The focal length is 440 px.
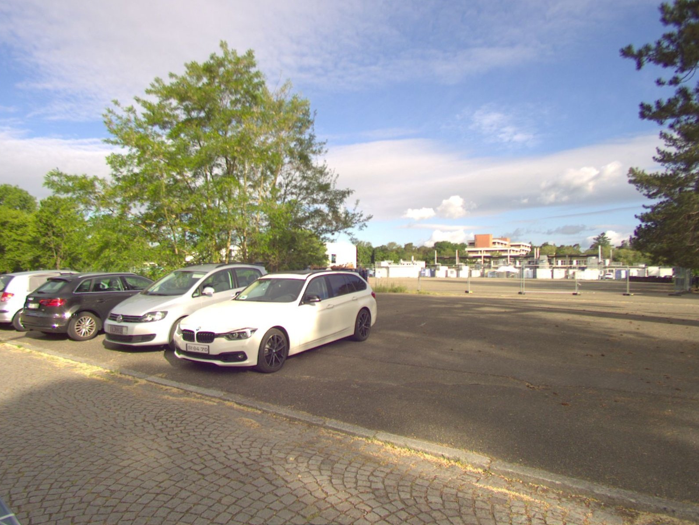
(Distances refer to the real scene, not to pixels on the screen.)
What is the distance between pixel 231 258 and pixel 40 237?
51.9 m

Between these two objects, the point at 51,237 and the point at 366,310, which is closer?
the point at 366,310

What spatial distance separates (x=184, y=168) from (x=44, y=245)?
55.8 meters

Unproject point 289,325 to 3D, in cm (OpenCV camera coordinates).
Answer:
(-93, 95, 671)

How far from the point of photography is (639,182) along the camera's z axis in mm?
41210

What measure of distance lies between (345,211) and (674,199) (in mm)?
36237

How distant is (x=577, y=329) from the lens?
405 inches

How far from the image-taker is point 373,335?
9569mm

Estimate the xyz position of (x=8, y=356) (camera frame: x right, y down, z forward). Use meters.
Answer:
(-6.44, 1.73, 7.80)

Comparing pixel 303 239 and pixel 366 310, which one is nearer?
pixel 366 310

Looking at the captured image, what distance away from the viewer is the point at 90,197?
15389 millimetres

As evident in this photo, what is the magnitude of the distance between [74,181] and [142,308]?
10653 millimetres

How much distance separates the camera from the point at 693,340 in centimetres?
883

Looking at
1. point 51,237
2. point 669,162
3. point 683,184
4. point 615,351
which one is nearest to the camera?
point 615,351

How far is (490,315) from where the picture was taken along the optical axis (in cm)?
1307

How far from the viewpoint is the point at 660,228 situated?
37651mm

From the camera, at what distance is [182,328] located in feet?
21.1

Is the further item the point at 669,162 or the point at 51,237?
the point at 51,237

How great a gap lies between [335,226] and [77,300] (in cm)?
1416

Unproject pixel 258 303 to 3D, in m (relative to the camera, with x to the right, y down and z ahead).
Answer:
(-1.50, 0.65, 7.03)

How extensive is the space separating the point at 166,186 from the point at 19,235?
63.0 metres

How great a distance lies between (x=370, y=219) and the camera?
22.0m

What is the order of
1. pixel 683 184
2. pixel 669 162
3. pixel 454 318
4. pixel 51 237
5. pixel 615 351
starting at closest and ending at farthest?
pixel 615 351, pixel 454 318, pixel 683 184, pixel 669 162, pixel 51 237
